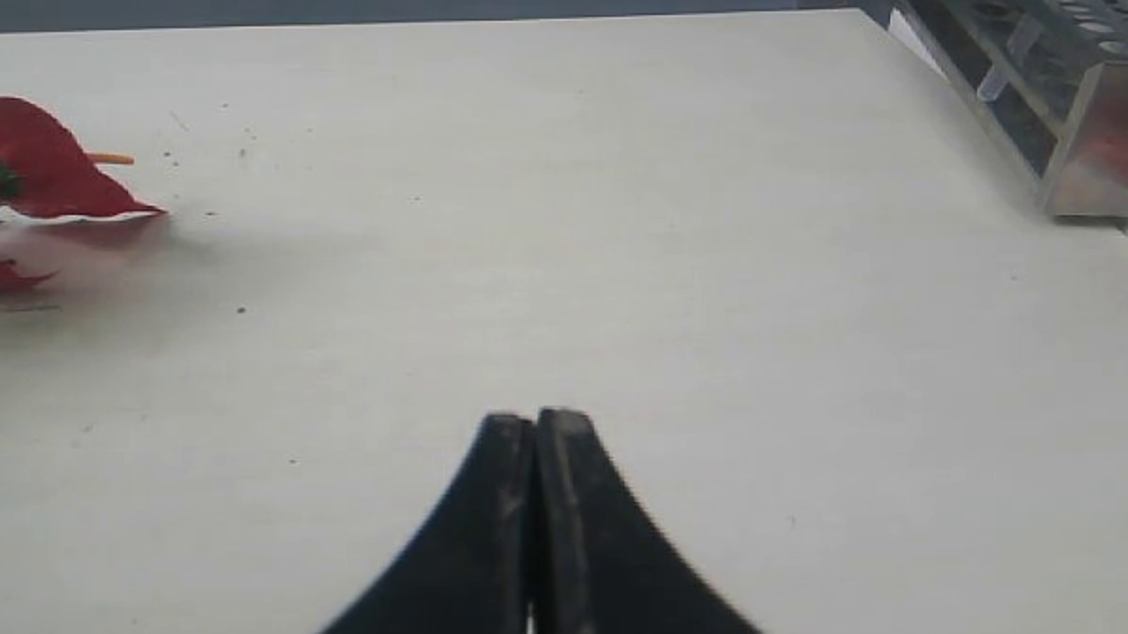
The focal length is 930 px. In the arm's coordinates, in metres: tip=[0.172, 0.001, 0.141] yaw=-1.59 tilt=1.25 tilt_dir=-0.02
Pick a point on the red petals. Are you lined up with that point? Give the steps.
Red petals: at (25, 166)
Spot straight below the gripper: below the image
Offset right in the image ≈ -0.217 m
Offset up in the image ≈ 0.258 m
Image right, in the arm's axes = (cos(yaw), sin(yaw)) = (cos(-1.59), sin(-1.59)) = (-0.019, -1.000)
Image up, in the arm's axes = (-sin(yaw), cos(yaw)) = (1.000, -0.019)
Move = offset right · image right + offset up · image up = -0.217 · (-0.019, -1.000) + 0.258 · (1.000, -0.019) = (0.262, 0.212) m
Goal = tip + move = (0.172, 0.001) + (0.262, 0.212) = (0.434, 0.213) m
Length of the move = √(0.262² + 0.212²) = 0.337 m
Lined up (within 0.02 m)? 0.337 ≥ 0.02, so no
